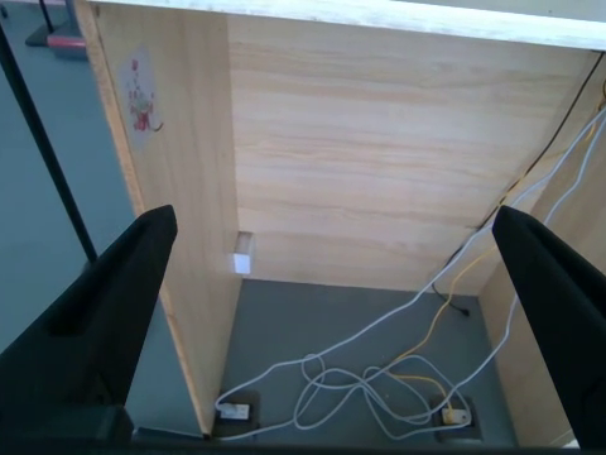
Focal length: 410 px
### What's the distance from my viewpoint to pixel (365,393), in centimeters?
Looks like 107.6 cm.

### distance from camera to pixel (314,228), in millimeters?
Maybe 1117 mm.

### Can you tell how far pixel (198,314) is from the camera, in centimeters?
Depth: 75.3 cm.

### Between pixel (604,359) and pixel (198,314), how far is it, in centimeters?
Just about 72.4 cm.

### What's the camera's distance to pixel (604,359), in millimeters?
83 mm.

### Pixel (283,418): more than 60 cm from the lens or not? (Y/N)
Y.

